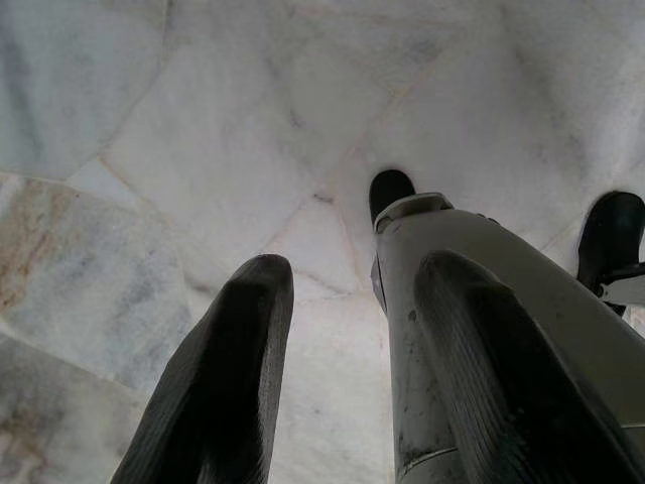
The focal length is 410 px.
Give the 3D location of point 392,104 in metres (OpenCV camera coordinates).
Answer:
(0.100, -0.200, 0.612)

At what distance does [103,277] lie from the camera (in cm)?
71.7

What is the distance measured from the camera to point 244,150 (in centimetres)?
63.7

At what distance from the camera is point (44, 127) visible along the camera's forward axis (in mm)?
693

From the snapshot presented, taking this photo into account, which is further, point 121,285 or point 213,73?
point 121,285

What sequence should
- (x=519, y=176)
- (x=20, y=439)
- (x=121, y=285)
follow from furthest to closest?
(x=20, y=439)
(x=121, y=285)
(x=519, y=176)

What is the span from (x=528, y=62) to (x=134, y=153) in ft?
2.028

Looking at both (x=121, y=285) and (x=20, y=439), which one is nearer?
(x=121, y=285)

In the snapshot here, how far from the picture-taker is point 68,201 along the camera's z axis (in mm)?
704

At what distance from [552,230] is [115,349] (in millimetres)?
755

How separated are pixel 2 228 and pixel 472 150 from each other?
81.4cm

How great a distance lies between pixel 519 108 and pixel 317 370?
512 millimetres

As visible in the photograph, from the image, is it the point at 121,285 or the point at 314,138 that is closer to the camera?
the point at 314,138

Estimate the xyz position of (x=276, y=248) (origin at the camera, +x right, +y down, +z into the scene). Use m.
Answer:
(-0.078, 0.016, 0.658)

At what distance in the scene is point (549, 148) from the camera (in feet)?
1.916

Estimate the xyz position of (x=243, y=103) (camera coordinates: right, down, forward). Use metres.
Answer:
(-0.126, -0.206, 0.627)

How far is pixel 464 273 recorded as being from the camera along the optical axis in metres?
0.085

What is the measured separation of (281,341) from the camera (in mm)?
87

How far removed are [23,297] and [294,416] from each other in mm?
542

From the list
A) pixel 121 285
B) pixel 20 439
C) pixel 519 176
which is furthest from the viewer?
pixel 20 439

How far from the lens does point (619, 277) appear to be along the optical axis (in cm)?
57.0

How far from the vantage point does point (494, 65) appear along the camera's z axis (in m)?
0.590

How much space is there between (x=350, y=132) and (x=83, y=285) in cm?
53.9
